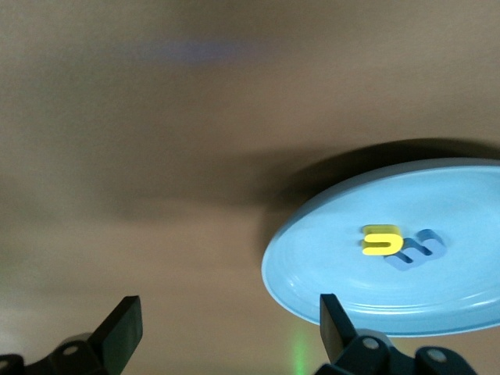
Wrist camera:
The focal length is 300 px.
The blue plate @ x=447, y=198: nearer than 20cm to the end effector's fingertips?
yes
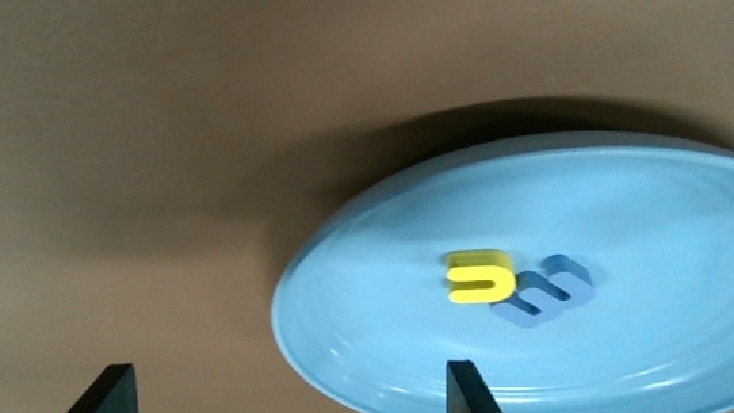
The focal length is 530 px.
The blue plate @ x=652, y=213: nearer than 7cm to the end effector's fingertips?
no
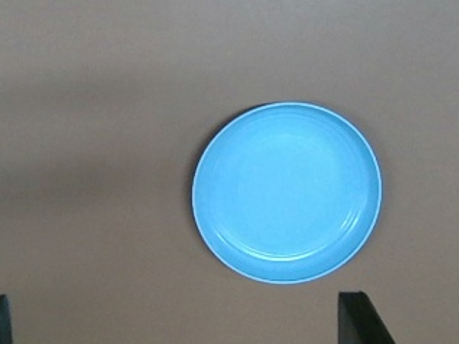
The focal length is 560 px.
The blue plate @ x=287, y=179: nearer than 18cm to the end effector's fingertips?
no
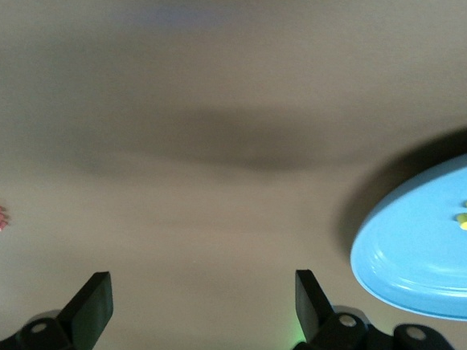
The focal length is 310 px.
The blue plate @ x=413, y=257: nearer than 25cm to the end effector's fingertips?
yes
